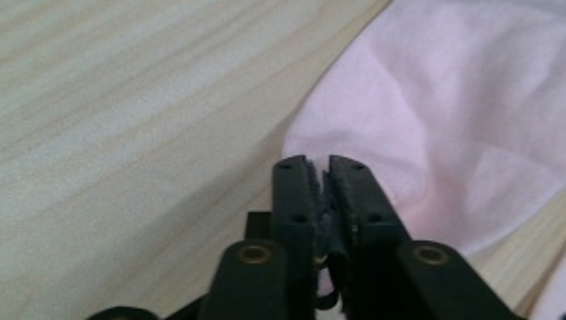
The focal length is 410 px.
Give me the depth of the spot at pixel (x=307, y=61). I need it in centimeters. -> 13.7 centimeters.
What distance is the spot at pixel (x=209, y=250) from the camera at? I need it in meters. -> 0.113 meters from the camera.
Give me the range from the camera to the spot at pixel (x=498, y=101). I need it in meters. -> 0.132 meters or so.
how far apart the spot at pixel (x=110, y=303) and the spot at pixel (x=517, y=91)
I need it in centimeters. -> Close to 13.7 centimeters.
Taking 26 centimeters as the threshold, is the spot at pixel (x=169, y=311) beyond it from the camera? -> no
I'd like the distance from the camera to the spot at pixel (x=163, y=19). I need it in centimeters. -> Looks like 13.0 centimeters.
